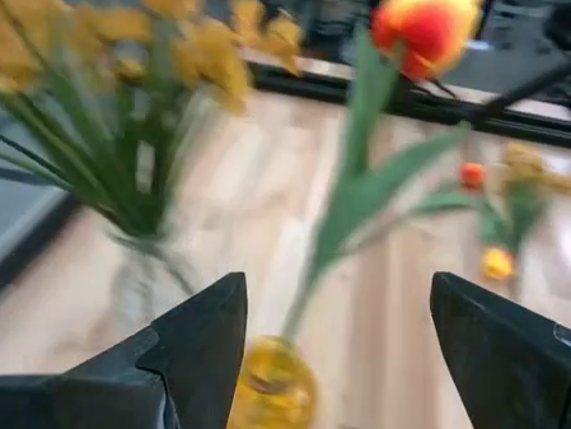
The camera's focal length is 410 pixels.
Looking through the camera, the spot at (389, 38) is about 15.3 cm away.
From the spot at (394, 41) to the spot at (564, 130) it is 75.8 cm.
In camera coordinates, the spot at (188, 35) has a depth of 22.7 cm.
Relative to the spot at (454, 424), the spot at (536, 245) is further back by 17.9 cm.
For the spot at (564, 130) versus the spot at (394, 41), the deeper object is the spot at (564, 130).
